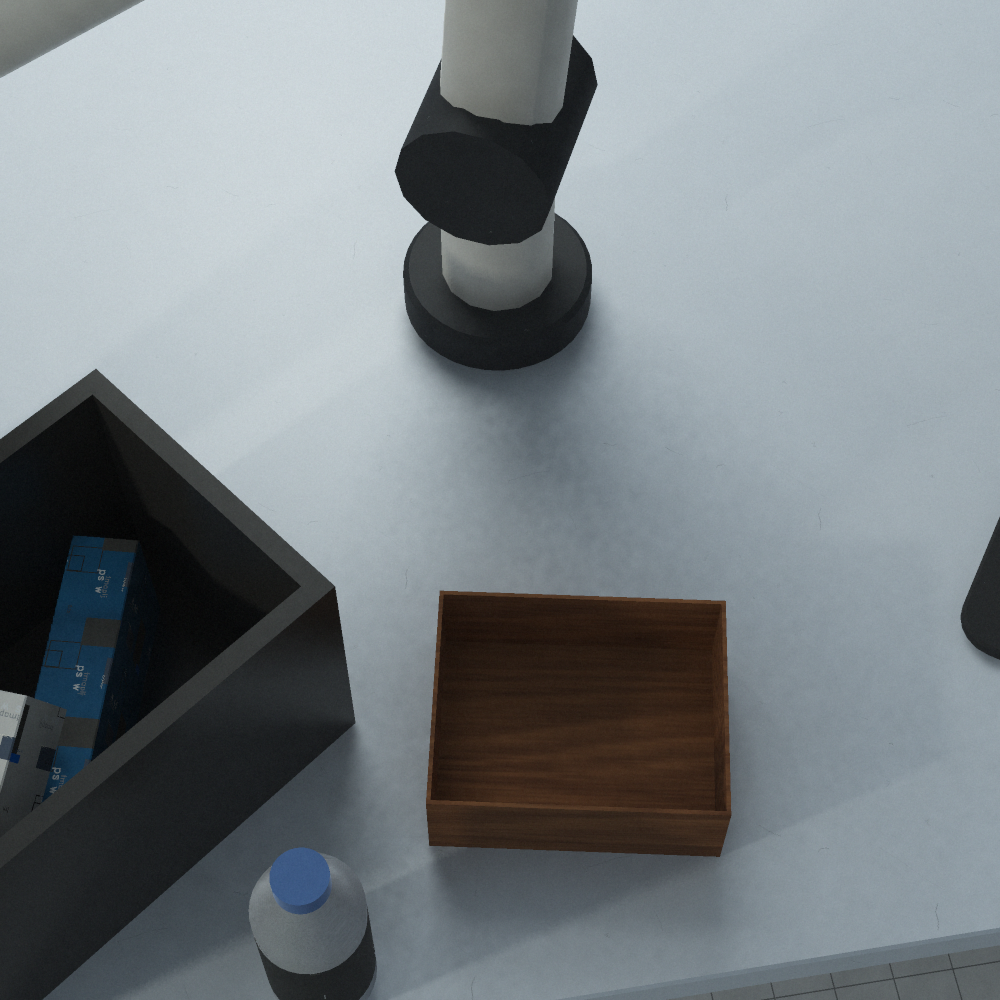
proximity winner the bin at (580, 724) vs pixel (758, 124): bin at (580, 724)
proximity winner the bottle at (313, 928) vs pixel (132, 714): bottle at (313, 928)
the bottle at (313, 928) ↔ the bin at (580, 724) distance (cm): 25.1
